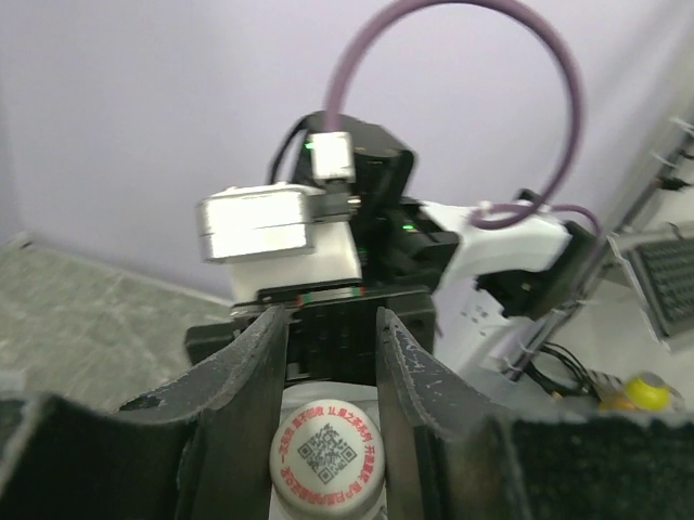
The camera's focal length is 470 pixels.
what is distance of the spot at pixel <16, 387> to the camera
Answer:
63.8 centimeters.
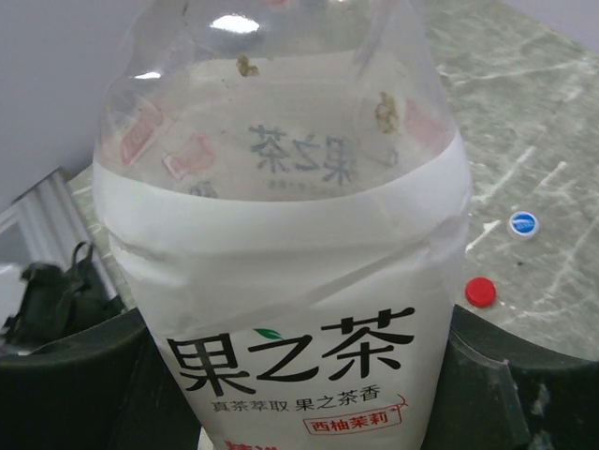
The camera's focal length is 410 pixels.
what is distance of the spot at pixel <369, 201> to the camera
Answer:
6.5 centimeters.
